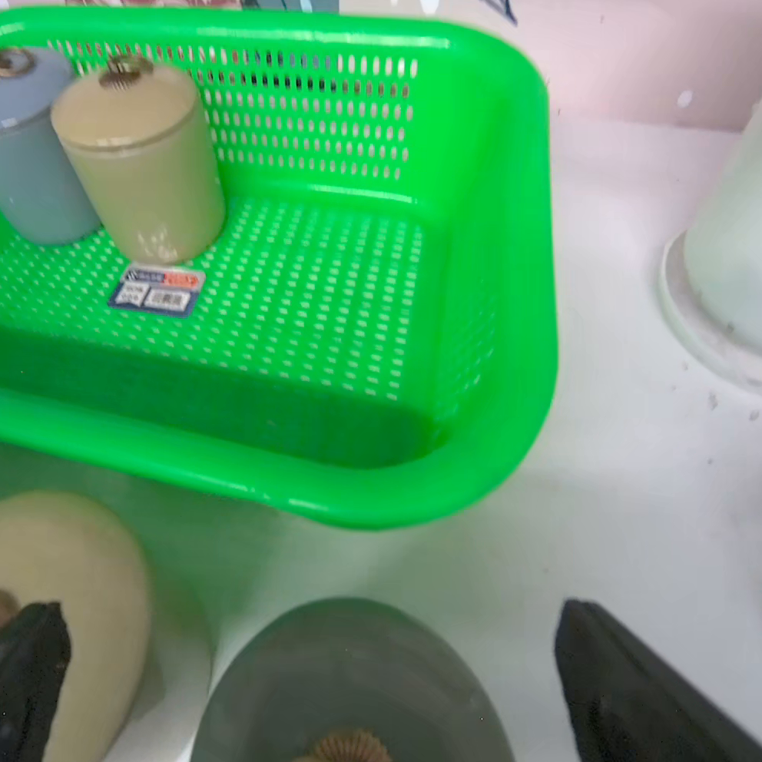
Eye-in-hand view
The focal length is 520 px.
[request] If the end effector travels 6 inches straight along where it's pointed, does it stop short of the tan canister seen at (127, 115)?
[reply] yes
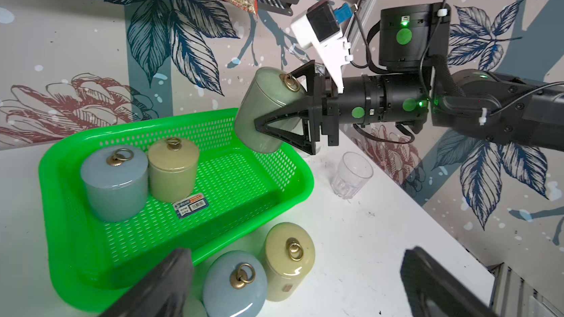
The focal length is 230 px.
[request] If the end effector travels 20 inches straight along where it's pointed, does it stop short of the olive tea canister seen at (173, 153)?
[reply] no
